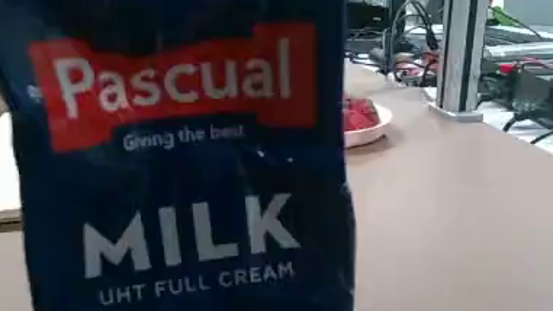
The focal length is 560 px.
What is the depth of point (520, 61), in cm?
80.6
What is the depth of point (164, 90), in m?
0.103
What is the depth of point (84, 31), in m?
0.096
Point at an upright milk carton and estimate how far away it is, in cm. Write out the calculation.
Pixel: (185, 218)
Edges: (24, 209), (352, 204)
Span in pixels = √((352 - 24)² + (209 - 204)²) = 328 px
Actual span ≈ 6.5 cm
Distance from the camera = focal length · actual span / span in pixels = 560 · 6.5 / 328 = 11.1 cm
